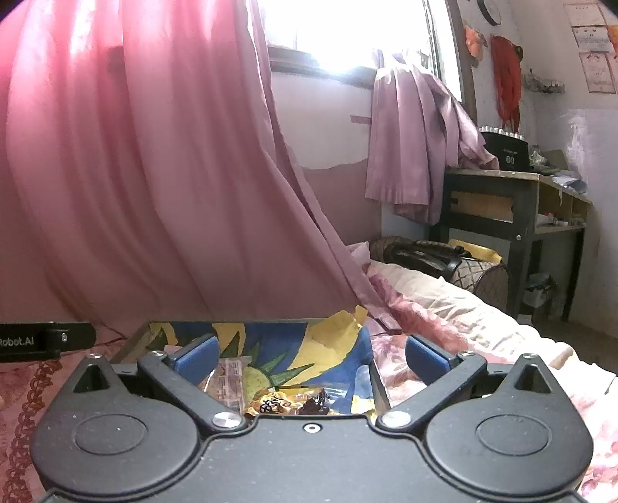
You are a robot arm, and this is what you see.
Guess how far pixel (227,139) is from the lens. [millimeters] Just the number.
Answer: 485
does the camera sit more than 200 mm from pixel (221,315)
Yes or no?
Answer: yes
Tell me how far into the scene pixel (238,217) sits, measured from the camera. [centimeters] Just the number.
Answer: 52.8
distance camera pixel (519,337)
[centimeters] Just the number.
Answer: 32.1
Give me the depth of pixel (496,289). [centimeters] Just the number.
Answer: 51.9
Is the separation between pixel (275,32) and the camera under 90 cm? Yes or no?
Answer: yes
